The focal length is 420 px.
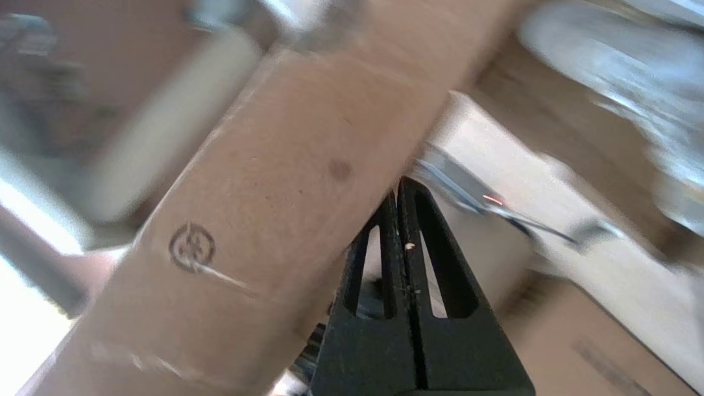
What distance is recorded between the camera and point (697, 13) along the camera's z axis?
237mm

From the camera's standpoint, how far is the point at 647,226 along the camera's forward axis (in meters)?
0.407

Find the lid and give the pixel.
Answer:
(281, 182)

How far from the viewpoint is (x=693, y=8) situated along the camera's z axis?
23.7 centimetres

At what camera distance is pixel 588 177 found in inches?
15.52

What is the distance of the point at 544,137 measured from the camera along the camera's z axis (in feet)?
1.282
